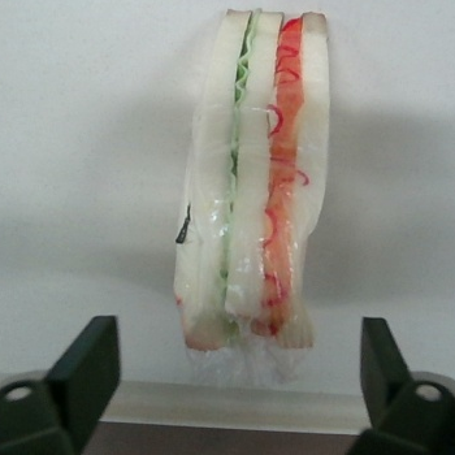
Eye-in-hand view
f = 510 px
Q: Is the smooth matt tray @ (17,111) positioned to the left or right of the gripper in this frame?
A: Left
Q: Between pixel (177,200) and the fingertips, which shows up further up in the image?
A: Pixel (177,200)
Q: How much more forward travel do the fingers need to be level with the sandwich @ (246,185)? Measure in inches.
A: ~1.1 in
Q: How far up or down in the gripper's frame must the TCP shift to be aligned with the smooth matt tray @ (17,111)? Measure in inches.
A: Up: 2.6 in
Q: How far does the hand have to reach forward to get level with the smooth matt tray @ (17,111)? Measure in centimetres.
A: ~8.5 cm
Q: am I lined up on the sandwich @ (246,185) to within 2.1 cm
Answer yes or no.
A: No
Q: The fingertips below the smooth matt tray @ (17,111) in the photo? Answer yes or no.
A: Yes
